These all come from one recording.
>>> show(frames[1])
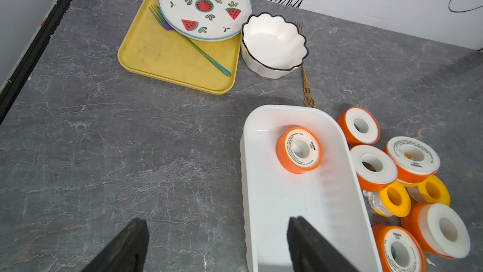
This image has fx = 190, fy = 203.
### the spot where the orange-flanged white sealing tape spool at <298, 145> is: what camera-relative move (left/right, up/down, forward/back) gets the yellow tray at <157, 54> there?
25.9 cm to the right, 16.0 cm down, 4.1 cm back

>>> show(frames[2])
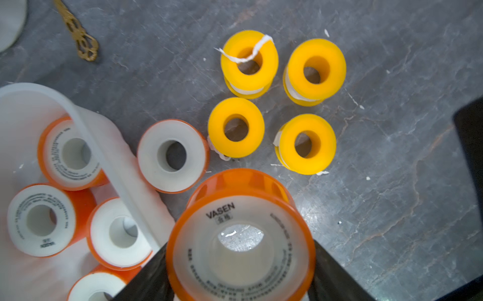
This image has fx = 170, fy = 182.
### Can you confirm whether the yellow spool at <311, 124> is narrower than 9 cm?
yep

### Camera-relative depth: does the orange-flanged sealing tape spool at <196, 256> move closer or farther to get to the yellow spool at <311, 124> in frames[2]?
farther

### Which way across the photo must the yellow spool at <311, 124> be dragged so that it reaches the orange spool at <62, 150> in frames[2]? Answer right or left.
left

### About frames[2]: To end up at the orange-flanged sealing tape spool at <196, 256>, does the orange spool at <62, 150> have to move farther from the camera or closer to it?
closer

